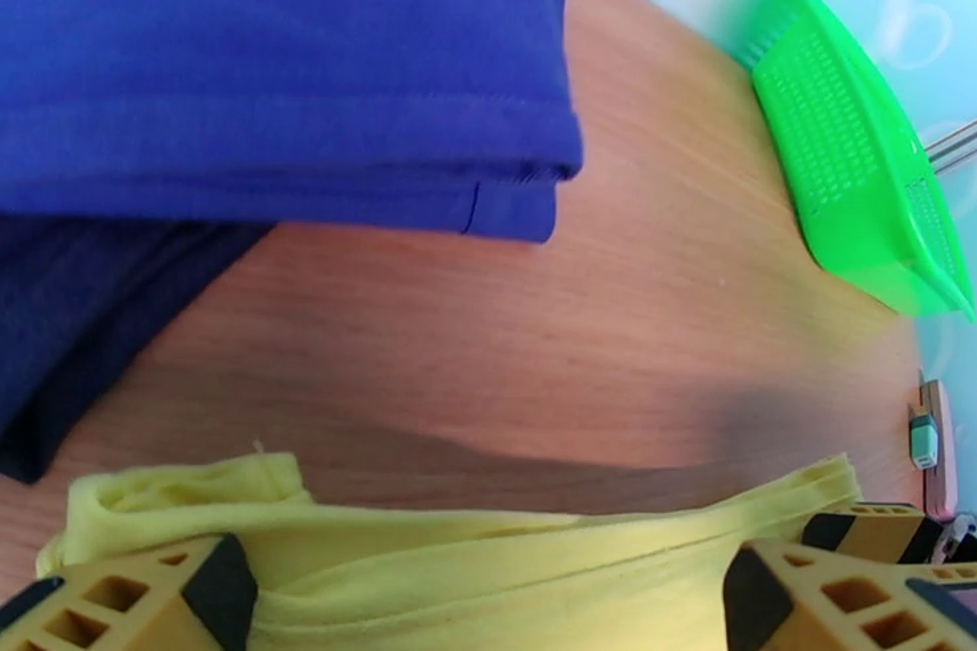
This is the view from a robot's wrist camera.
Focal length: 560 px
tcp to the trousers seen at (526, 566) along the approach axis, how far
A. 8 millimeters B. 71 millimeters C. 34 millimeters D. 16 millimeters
C. 34 millimeters
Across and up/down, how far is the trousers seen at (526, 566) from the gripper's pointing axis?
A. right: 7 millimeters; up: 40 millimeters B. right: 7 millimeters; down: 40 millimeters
B. right: 7 millimeters; down: 40 millimeters
